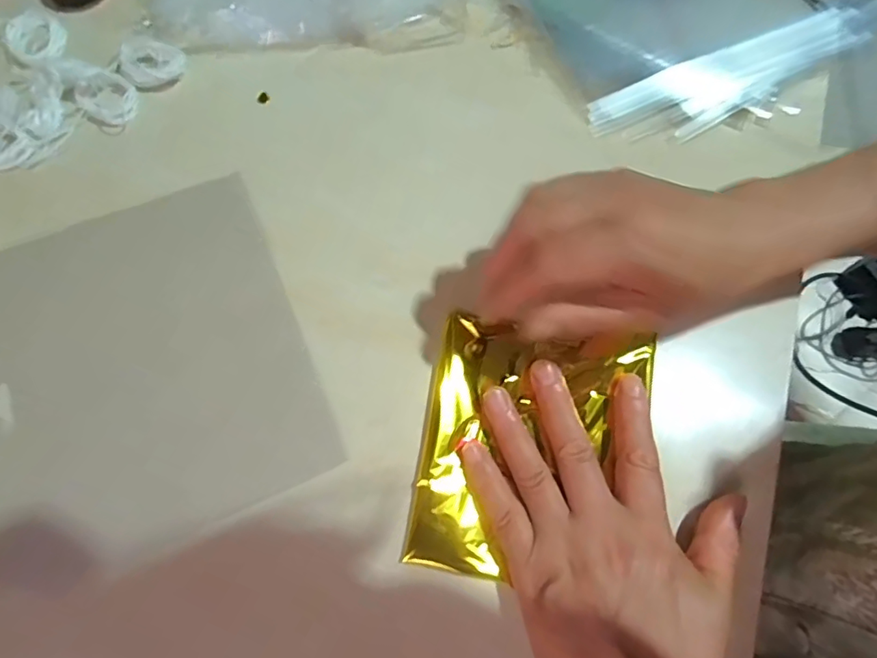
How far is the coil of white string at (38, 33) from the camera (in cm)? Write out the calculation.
Edges: (1, 37), (67, 37)
Real size ≈ 4.4 cm
Size in pixels = 67 - 1 = 66 px
Focal length ≈ 500 px
Distance = focal length × real size / size in pixels = 500 × 4.4 / 66 = 33.3 cm
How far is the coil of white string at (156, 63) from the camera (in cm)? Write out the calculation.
Edges: (117, 62), (186, 62)
Real size ≈ 4.6 cm
Size in pixels = 186 - 117 = 69 px
Distance = focal length × real size / size in pixels = 500 × 4.6 / 69 = 33.3 cm
